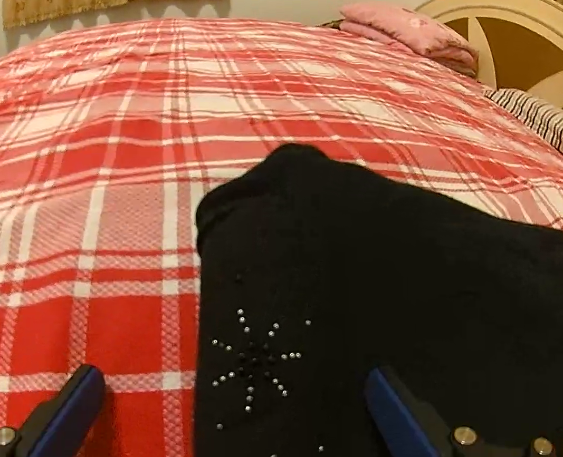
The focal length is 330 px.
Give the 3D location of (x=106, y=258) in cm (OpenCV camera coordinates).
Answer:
(-7.2, 1.1, 12.0)

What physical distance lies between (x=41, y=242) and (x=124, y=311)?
5.7cm

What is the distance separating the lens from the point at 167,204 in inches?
5.85

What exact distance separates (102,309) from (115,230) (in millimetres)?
40

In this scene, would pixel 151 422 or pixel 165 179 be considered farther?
pixel 165 179

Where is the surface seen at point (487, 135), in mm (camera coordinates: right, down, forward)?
(297, -142, 381)

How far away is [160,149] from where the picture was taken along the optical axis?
0.610 ft

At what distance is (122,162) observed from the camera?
169 millimetres

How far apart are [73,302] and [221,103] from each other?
0.21 metres

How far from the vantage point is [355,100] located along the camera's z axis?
1.078 feet

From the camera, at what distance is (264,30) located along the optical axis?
0.76m

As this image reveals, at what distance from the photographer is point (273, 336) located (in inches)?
4.15

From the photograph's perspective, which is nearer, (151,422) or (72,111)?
(151,422)

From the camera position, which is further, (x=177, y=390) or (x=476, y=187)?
(x=476, y=187)

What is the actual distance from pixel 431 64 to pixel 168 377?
42.82 inches

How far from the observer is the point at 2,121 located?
21.6 cm

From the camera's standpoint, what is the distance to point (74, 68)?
35.9 centimetres

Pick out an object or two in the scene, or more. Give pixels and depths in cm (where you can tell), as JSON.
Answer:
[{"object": "stud star", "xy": [255, 365], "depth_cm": 9.8}, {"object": "bed", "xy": [30, 232], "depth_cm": 12.0}, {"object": "headboard", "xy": [506, 38]}, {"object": "pants", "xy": [374, 338], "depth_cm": 11.3}]
